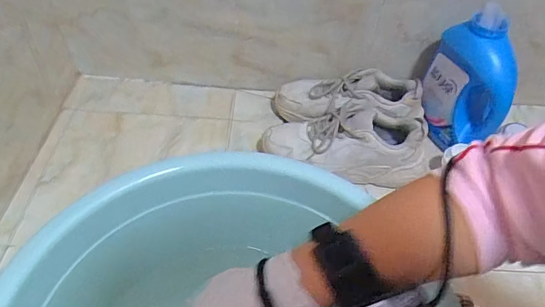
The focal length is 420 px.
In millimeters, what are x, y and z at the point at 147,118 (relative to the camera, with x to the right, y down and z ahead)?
(-240, -68, 811)

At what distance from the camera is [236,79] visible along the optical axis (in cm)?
86.2

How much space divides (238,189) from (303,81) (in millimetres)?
362

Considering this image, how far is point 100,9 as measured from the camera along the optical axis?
751 millimetres

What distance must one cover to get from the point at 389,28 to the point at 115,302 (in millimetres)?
632

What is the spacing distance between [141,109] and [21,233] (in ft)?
1.02

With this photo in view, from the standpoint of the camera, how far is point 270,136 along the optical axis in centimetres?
73.3

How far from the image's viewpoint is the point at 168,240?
0.54 m

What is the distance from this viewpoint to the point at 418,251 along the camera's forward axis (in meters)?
0.32

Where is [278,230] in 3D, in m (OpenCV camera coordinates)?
(0.009, 0.105, 0.574)

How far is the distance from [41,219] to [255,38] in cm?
47.1

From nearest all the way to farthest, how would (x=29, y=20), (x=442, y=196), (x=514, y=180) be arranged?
(x=514, y=180) < (x=442, y=196) < (x=29, y=20)

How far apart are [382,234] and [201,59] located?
23.66 inches

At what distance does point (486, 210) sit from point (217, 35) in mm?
597

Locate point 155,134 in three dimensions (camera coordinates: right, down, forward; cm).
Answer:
(-21.8, -3.5, 78.2)

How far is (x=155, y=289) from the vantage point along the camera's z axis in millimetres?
545

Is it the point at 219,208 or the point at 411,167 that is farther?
the point at 411,167

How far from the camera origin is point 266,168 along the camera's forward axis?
1.704 feet

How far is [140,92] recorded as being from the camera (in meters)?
0.85

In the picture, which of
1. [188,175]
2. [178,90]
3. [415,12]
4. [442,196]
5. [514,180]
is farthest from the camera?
[178,90]

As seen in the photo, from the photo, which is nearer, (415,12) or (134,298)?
(134,298)

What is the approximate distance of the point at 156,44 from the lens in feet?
2.65

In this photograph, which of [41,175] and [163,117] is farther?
[163,117]
